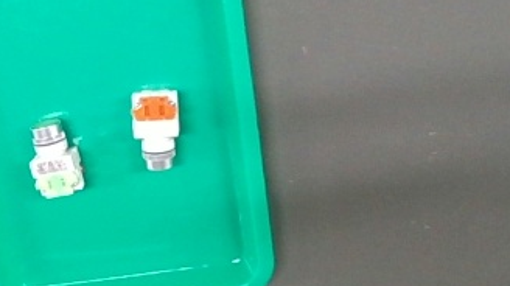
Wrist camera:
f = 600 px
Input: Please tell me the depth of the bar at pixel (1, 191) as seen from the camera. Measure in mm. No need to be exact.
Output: not in the image
